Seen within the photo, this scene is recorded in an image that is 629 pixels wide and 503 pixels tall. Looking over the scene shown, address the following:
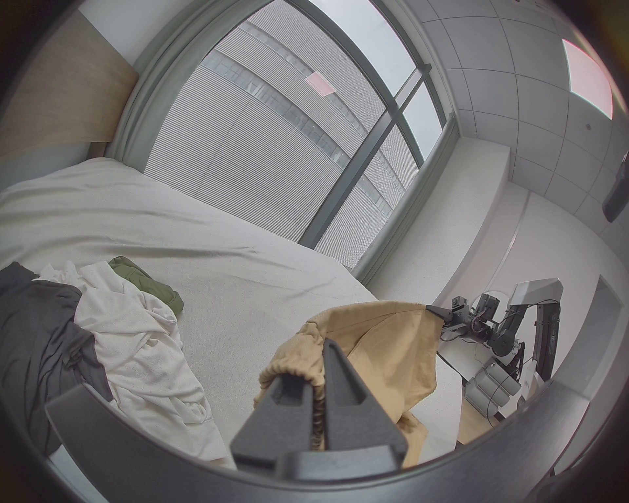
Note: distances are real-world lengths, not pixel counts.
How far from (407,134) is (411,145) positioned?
154 millimetres

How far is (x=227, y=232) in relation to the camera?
0.711m

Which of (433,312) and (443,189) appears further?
(443,189)

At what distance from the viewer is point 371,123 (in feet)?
4.236

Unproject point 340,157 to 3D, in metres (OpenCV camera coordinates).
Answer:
(0.236, -0.817, 1.339)

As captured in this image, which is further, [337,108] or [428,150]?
[428,150]

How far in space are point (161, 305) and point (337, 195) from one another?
140.1 centimetres

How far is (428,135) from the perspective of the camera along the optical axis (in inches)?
60.48

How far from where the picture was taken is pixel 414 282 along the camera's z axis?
175.9 centimetres

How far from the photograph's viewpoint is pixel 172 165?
0.759 meters

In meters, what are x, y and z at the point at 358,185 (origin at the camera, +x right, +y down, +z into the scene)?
(0.404, -0.600, 1.445)

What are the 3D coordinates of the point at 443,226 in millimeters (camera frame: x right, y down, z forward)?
(1514, -297, 1673)

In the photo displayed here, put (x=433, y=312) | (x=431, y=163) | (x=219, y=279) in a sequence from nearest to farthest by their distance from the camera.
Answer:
(x=433, y=312), (x=219, y=279), (x=431, y=163)

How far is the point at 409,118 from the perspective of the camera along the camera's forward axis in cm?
132.4

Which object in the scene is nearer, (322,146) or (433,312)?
(433,312)

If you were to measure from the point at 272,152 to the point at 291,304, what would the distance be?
102.8cm

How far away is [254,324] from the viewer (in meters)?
0.360

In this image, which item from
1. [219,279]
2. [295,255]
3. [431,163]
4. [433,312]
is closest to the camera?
[433,312]

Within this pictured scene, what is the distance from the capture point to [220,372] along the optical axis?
0.218 m

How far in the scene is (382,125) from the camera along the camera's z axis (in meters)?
1.255

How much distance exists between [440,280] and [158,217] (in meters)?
2.276

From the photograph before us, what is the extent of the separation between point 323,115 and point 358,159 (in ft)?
1.577

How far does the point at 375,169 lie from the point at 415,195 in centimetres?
63.8
